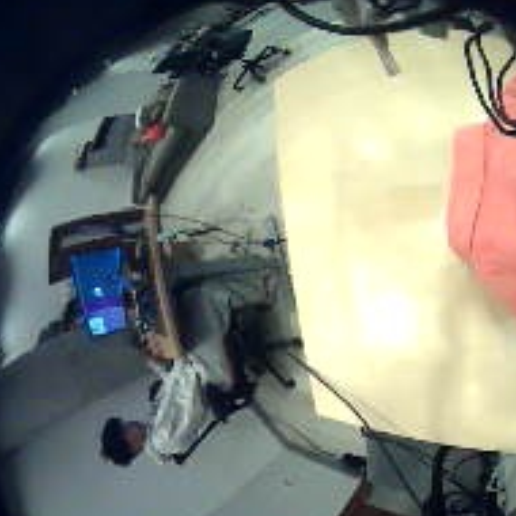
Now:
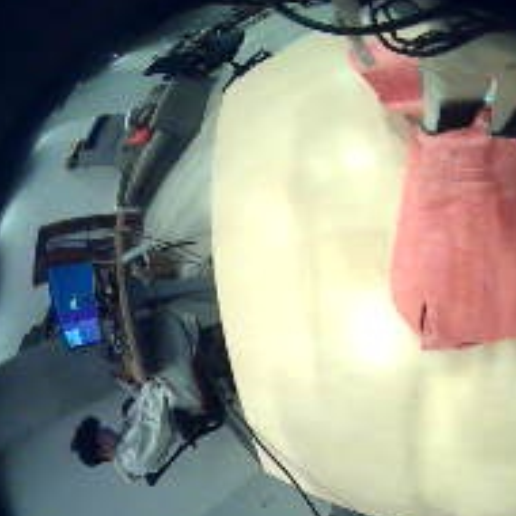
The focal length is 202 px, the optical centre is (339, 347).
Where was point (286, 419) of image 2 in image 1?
[354, 346]
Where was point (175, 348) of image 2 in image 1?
[208, 326]
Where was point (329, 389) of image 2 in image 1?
[400, 306]
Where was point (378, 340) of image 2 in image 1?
[441, 260]
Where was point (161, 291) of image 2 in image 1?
[195, 270]
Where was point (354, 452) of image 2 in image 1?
[418, 364]
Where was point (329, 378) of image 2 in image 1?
[401, 296]
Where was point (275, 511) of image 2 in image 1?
[300, 490]
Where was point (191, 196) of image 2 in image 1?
[211, 187]
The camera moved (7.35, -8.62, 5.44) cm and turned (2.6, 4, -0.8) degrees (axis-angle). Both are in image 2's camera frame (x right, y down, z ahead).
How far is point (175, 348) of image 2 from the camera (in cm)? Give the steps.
In image 1: (208, 326)
Lens distortion: too large to triangulate
Depth by eye ≈ 83.1 cm
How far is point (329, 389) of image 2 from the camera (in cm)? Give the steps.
In image 1: (400, 306)
Lens distortion: small
With the camera's turn undone = (400, 306) rotated by (-2.6, -4, 0.8) degrees = (385, 317)
Disparity in y = 317 − 389 = -72 px
Pixels from centre = 317 − 347 = -30 px
Depth = (focal length × move down − pixels from centre × move ahead) / disparity = (202 × (-8.62) − (-30) × 5.44) / (-72) = (-1741.24 − (-163.2)) / (-72) = -1578.04 / (-72) = 21.9 cm
